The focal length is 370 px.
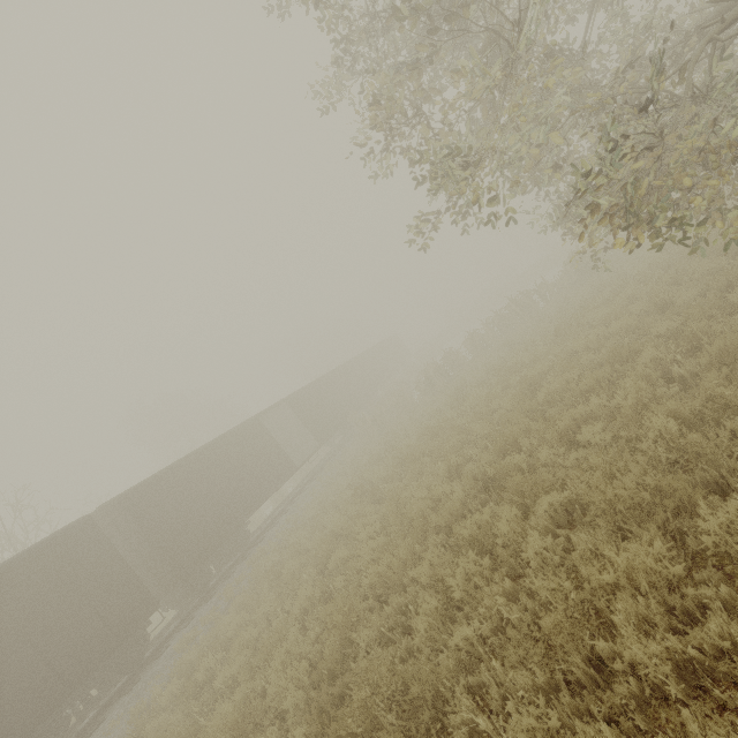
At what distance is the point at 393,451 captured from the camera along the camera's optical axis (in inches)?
541

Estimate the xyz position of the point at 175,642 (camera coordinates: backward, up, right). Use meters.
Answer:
(-11.42, -8.48, -5.98)

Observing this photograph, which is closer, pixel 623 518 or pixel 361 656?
pixel 623 518

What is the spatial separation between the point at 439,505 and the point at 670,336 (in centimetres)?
582

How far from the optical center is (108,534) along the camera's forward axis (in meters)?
13.2

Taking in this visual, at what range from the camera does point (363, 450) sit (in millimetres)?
17828

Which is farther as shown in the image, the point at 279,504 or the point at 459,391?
the point at 279,504

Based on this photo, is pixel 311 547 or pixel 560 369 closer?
pixel 560 369

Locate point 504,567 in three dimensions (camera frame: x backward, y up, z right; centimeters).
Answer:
(-511, -275, 187)

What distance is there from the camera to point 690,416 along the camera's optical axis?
4730 millimetres

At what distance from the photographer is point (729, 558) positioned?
3459 millimetres

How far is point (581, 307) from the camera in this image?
1391 centimetres

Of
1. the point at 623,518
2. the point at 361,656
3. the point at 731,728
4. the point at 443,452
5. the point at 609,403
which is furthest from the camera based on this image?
the point at 443,452

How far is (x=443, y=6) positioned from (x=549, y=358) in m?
9.27

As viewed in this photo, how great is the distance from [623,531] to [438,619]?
2.54 meters

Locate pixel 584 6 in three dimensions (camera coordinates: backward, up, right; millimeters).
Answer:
(-10617, 10435, 6188)

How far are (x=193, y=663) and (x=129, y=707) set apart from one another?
1959mm

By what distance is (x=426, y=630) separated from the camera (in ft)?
16.8

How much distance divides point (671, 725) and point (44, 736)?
1334 cm

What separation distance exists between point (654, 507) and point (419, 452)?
25.7ft

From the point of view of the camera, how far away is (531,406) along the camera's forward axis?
8461mm

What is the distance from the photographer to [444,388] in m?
19.0

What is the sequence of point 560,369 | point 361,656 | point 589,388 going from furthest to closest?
point 560,369 > point 589,388 > point 361,656
